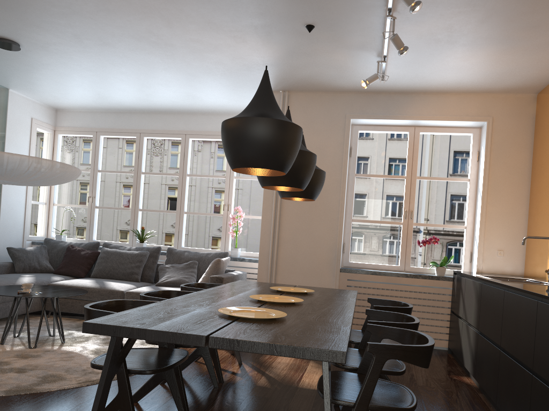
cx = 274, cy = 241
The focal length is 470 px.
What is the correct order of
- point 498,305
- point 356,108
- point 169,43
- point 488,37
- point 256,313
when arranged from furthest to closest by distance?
point 356,108
point 169,43
point 488,37
point 498,305
point 256,313

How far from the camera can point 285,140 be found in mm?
2240

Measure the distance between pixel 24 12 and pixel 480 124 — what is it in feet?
14.8

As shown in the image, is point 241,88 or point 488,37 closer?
point 488,37

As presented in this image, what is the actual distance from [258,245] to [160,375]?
57851 mm

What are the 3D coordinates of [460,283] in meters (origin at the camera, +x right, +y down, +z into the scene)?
(1.82, 0.41, 4.63)

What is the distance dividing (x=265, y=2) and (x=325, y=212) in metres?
2.46

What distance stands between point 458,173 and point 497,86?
4900 cm

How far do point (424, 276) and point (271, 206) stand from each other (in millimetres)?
1875

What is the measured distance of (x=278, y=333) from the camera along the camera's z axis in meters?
2.01

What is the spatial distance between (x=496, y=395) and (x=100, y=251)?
17.1ft

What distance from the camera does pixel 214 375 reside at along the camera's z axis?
3.35 meters

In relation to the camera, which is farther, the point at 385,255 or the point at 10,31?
the point at 385,255

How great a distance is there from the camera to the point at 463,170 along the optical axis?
5017 centimetres

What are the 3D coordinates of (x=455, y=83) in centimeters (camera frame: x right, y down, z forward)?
(183, -160, 480)

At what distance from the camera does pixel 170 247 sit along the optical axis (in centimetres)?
669

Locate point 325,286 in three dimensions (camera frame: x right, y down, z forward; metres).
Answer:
(0.58, 0.51, 5.34)

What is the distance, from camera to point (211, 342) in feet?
6.10

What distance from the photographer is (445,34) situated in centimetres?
373

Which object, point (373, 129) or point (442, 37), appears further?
point (373, 129)

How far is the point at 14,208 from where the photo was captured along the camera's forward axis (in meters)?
6.39

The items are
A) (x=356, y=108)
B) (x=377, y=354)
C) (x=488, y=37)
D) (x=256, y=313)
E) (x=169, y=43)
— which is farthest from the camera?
(x=356, y=108)

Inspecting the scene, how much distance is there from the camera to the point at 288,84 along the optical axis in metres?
5.20
